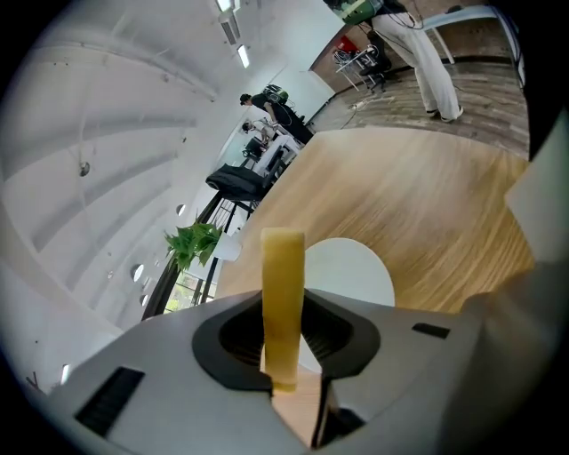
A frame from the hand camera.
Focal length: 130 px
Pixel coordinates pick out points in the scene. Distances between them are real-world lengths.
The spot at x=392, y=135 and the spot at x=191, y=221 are 768 cm apart.
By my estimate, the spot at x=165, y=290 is 46 cm from the camera.
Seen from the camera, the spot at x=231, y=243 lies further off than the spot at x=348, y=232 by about 32 cm.
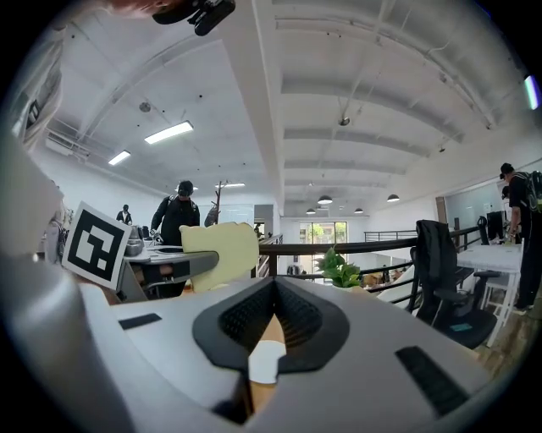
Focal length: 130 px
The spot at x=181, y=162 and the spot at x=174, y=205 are 404 cm apart.
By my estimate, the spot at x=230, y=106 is 218 cm from the camera.
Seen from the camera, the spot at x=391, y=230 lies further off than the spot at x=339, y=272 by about 429 cm.
